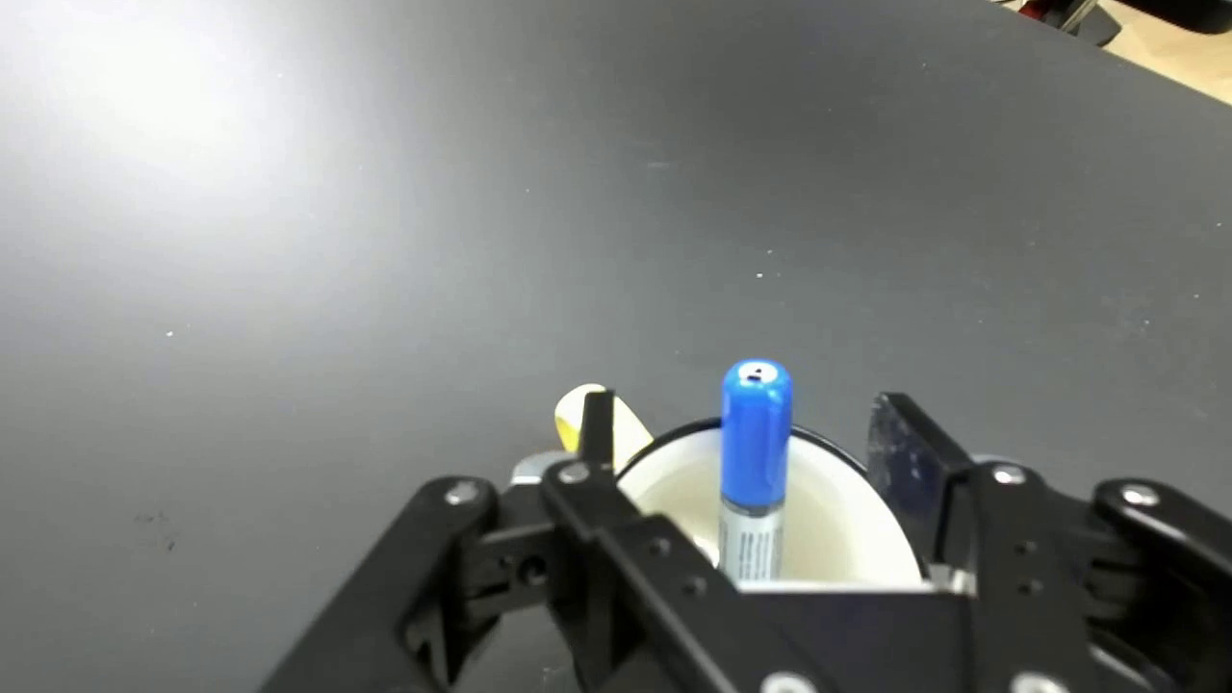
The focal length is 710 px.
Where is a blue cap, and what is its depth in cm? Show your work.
Pixel: (758, 378)
Edge pixels: (754, 506), (758, 359)
Size in pixels = √((758 - 754)² + (506 - 359)²) = 147 px
Physical size ≈ 3.4 cm
Distance from the camera = focal length · physical size / size in pixels = 710 · 3.4 / 147 = 16.4 cm
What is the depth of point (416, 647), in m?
0.086
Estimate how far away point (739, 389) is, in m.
0.156
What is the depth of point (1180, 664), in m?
0.109
